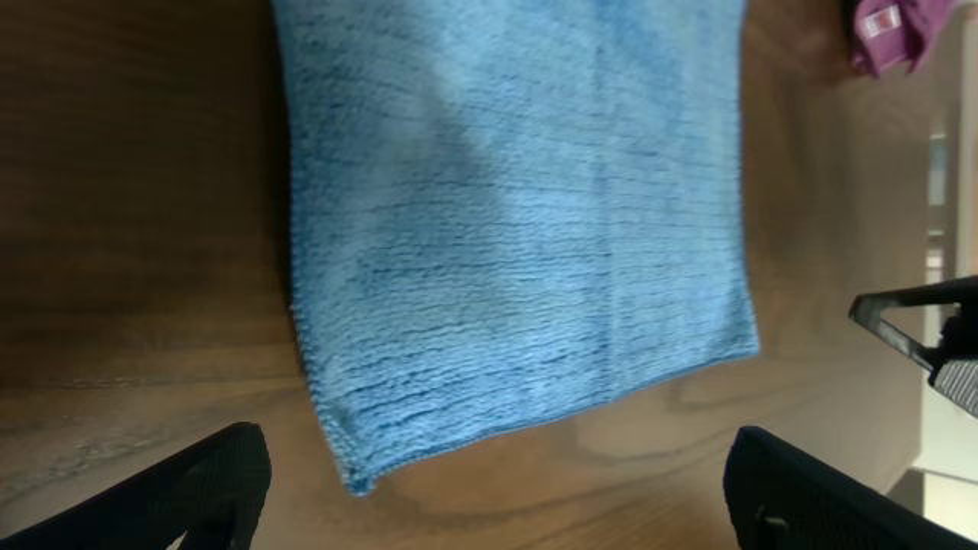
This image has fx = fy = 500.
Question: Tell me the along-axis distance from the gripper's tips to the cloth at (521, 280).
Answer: 11 centimeters

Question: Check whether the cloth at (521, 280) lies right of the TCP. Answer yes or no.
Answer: Yes

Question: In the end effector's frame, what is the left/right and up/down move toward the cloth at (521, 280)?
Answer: Right 1 centimeter, down 2 centimeters

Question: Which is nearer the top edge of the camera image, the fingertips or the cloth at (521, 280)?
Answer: The cloth at (521, 280)

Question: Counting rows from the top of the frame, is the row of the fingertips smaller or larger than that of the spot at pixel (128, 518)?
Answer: Smaller

